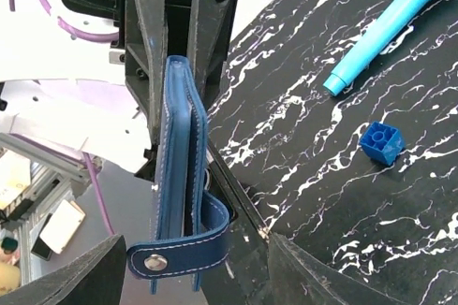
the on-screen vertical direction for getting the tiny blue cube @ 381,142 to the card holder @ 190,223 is down
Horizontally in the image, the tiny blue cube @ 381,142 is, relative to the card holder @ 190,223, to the right.
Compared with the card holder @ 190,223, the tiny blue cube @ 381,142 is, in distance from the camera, farther.
